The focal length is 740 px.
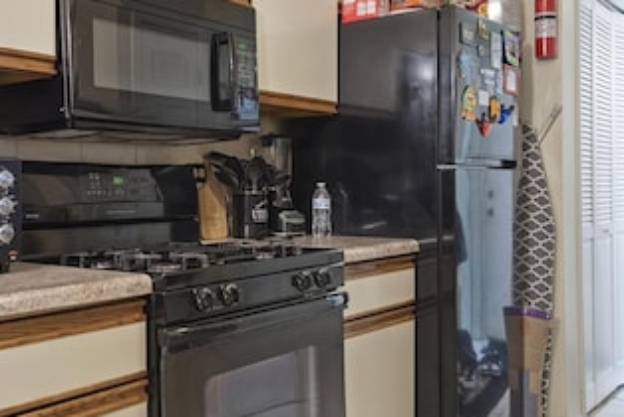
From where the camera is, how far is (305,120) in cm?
303

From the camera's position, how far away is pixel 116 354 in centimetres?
157

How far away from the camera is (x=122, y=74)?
1.98 meters

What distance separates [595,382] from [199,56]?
2.71 m

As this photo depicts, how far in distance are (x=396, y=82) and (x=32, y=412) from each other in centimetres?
184

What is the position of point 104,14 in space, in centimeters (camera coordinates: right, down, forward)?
(-56, -52, 192)

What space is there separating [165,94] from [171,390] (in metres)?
0.88

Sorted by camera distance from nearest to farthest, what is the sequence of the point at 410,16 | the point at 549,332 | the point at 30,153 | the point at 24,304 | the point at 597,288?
the point at 24,304
the point at 30,153
the point at 410,16
the point at 549,332
the point at 597,288

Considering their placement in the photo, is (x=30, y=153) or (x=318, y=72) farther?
(x=318, y=72)

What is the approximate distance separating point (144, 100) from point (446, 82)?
1.12 m

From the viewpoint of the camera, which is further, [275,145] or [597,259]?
[597,259]

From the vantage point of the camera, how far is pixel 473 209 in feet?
9.23

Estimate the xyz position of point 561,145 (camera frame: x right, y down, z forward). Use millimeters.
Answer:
(1062, -271, 3324)

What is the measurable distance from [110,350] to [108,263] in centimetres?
40

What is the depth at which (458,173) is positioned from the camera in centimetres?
268

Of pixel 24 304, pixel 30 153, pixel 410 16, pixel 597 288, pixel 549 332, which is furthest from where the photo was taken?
pixel 597 288

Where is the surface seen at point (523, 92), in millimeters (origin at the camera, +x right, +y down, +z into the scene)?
(925, -516, 3395)

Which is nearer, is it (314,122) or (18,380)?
(18,380)

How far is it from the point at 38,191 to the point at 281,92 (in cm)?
94

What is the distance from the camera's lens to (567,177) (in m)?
3.38

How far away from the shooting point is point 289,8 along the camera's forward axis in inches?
105

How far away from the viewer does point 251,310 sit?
1916 mm

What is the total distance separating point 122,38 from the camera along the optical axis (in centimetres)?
198
